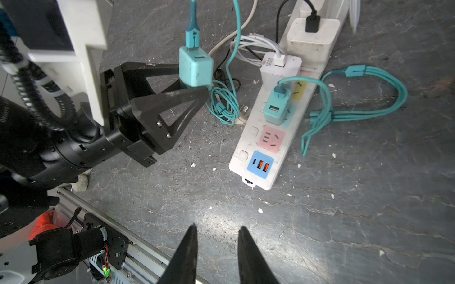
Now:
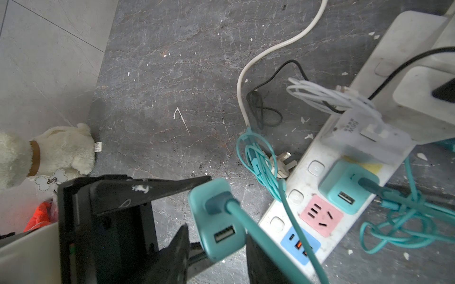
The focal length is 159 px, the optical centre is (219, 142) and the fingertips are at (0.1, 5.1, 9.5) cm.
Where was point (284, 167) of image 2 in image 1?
[244, 115]
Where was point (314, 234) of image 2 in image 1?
[268, 153]
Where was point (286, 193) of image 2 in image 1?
[246, 130]
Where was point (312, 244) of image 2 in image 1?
[268, 161]
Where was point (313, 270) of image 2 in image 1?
[271, 180]
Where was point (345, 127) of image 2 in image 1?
[266, 63]
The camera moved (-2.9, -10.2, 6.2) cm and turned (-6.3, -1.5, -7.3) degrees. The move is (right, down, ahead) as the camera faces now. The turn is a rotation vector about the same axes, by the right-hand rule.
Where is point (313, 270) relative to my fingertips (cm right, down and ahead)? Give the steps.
In image 1: (271, 180)
Lens distortion: small
With the camera's turn undone = (271, 180) rotated by (6.3, 1.5, 7.3) degrees = (270, 169)
Shift in y = 169 − 270 = -101 px
Pixels from centre = 169 − 142 = 27 px
Depth = (focal length × move down − pixels from centre × move ahead) / shift = (159 × (-10.2) − 27 × 6.2) / (-101) = (-1621.8 − 167.4) / (-101) = -1789.2 / (-101) = 17.7 cm
Right of the camera ≈ 10.5 cm
Down from the camera ≈ 13.4 cm
From the fingertips = (right, down, depth) − fingertips = (10.5, 13.4, 17.7) − (0.1, 5.1, 9.5) = (10.4, 8.3, 8.2) cm
Would closing now pinch that exact spot? no
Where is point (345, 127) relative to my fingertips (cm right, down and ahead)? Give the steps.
In image 1: (266, 63)
Lens distortion: small, but non-square pixels can throw off triangulation
Estimated depth ≈ 14.1 cm
Right of the camera ≈ 11.3 cm
Down from the camera ≈ -1.2 cm
From the fingertips = (right, down, depth) − fingertips = (11.3, -1.2, 14.1) − (0.1, 5.1, 9.5) = (11.2, -6.3, 4.6) cm
Would closing now pinch that exact spot? no
